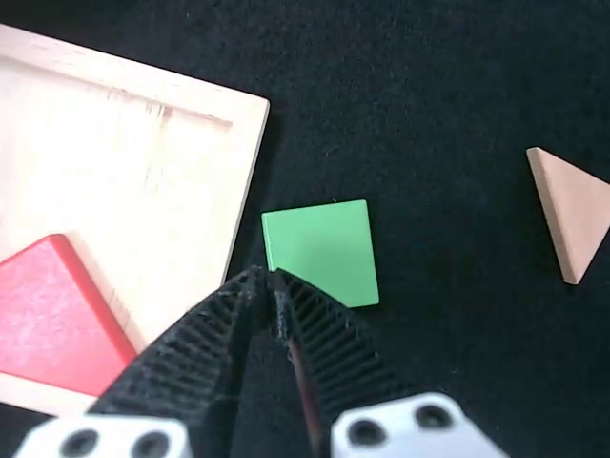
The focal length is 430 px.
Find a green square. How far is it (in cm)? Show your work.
Location: (321, 250)
Edge pixels: (267, 265), (372, 251)
Size in the image = √((372 - 267)² + (265 - 251)²) = 106 px
Physical size ≈ 3.7 cm
Depth = focal length · physical size / size in the image = 430 · 3.7 / 106 = 15.0 cm
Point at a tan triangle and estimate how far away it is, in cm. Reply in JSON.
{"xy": [572, 215], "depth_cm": 15.6}
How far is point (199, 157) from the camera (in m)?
0.15
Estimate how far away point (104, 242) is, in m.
0.15
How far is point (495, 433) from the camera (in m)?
0.16
